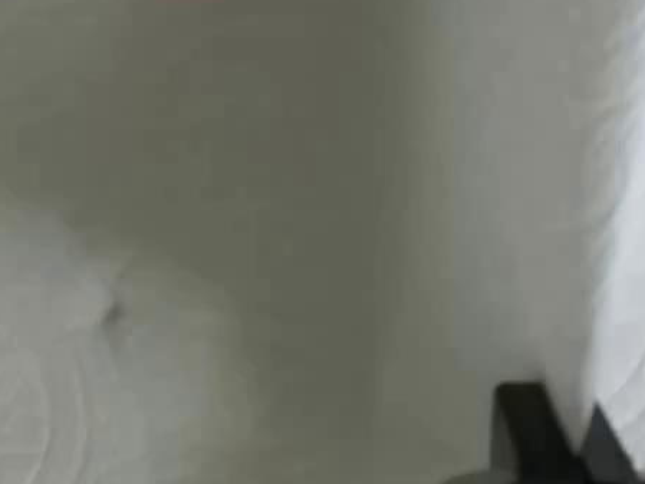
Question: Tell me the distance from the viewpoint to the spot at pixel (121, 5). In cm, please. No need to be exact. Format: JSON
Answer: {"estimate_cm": 17}

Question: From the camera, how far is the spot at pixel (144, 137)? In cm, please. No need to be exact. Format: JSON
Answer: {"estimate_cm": 18}

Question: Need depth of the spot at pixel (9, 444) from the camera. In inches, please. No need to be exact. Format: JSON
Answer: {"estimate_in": 7}

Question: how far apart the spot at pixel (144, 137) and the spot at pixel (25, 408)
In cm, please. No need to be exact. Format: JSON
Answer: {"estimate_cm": 5}

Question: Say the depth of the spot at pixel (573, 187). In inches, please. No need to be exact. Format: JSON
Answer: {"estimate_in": 6}

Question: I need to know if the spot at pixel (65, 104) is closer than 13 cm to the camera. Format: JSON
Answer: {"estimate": false}

